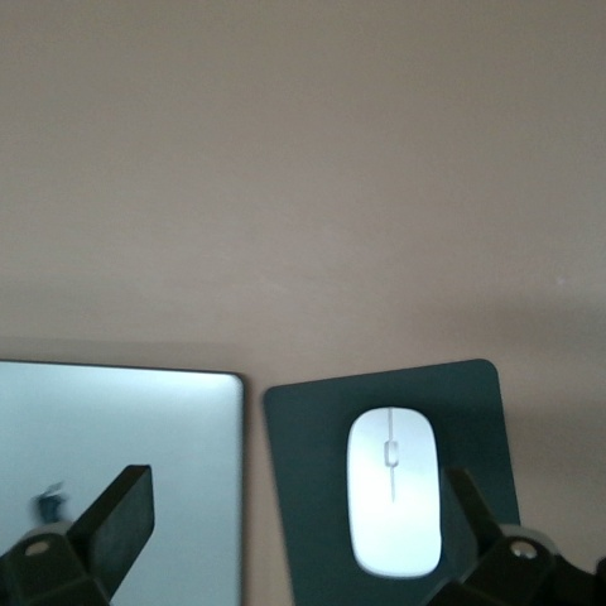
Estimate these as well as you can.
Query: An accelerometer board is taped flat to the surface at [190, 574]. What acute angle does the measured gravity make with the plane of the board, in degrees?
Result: about 87°
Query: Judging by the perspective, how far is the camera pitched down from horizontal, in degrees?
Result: about 78°
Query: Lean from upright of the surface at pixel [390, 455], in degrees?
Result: about 77°
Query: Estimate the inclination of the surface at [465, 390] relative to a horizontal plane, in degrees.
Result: about 0°
